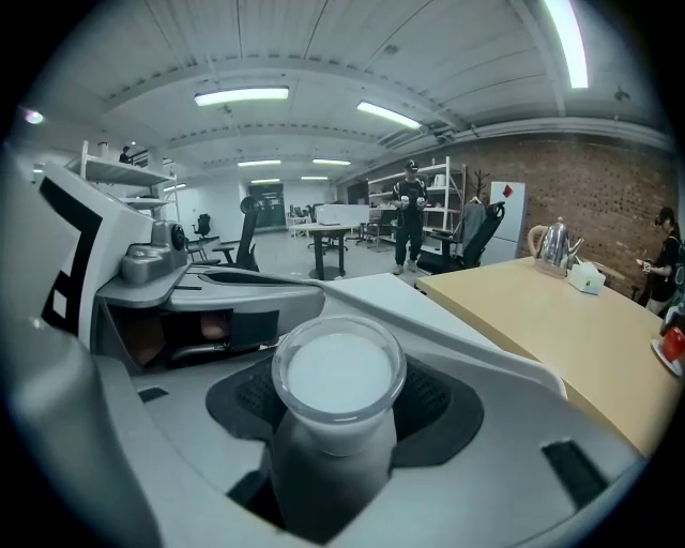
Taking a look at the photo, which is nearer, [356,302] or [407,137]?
[356,302]

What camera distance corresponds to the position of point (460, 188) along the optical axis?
2.635m

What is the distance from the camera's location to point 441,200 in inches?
119.06

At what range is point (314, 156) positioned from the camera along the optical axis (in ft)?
15.205

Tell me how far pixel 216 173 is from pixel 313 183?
362.1 cm

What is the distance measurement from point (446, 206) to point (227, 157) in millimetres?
5810

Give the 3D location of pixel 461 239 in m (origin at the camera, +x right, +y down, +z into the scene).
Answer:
(2.269, -0.577, 2.655)

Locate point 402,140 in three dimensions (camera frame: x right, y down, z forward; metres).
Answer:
(1.374, -2.938, 2.994)

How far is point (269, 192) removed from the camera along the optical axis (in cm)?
530.6

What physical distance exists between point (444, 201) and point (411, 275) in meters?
2.007

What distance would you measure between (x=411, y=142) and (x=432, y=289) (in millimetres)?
4152

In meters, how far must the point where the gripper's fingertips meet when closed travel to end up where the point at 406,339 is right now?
0.110

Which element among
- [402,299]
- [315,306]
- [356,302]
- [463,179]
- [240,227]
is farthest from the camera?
[240,227]

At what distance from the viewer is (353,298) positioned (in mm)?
236

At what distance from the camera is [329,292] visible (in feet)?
0.884

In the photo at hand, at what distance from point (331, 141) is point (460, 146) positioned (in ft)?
10.111

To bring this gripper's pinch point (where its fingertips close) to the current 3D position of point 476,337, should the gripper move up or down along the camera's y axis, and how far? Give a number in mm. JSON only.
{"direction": "down", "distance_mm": 36}

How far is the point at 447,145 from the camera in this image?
2.605m

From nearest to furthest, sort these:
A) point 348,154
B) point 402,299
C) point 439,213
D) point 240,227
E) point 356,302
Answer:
point 356,302, point 402,299, point 439,213, point 348,154, point 240,227

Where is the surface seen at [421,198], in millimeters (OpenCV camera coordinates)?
(1026, -929, 1899)

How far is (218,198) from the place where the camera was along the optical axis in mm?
4815

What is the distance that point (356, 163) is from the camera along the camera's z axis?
5143 mm

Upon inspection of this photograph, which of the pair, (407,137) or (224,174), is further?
(224,174)

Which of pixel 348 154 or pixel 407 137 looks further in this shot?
pixel 348 154

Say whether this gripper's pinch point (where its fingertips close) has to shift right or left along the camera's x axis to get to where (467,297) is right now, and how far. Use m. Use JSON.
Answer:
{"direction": "right", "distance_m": 0.277}

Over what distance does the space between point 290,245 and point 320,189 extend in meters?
2.779

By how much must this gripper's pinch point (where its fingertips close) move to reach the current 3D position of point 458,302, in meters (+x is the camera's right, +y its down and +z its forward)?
(0.240, 0.013, 0.175)
